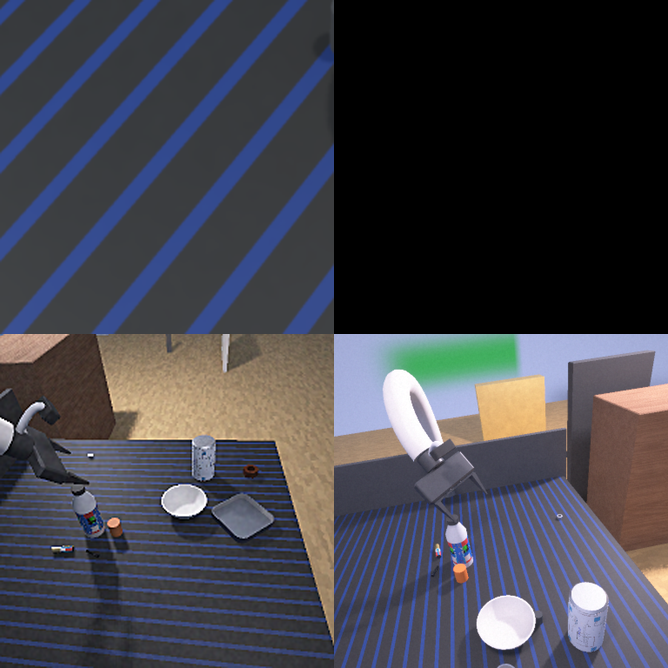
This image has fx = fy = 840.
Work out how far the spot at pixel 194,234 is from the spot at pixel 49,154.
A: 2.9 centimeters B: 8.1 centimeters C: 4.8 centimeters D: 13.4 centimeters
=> B
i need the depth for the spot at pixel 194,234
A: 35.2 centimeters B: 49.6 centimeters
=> A
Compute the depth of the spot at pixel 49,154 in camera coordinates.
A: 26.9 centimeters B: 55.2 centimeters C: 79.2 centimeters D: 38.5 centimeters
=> D
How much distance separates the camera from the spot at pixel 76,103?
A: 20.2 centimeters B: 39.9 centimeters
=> B
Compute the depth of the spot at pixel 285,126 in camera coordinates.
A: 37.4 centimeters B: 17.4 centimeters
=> A
